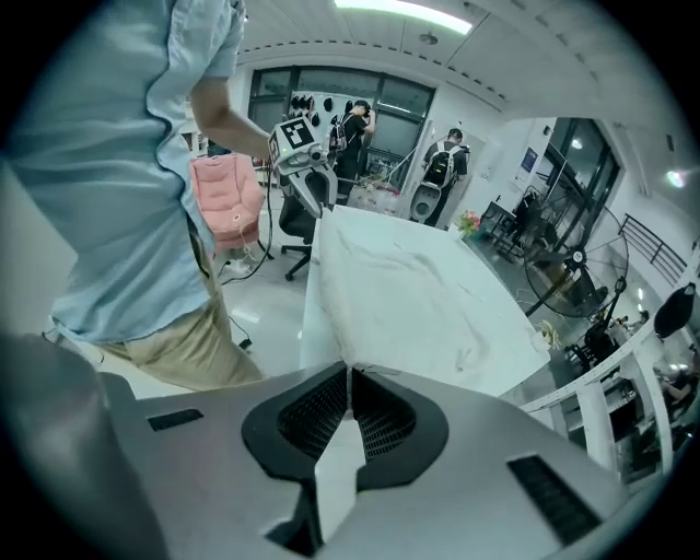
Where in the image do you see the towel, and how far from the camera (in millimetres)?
x=393, y=294, 330 millimetres
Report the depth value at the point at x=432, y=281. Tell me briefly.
The z-distance from the camera to the point at x=432, y=281 is 398 millimetres.
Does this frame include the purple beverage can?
No.
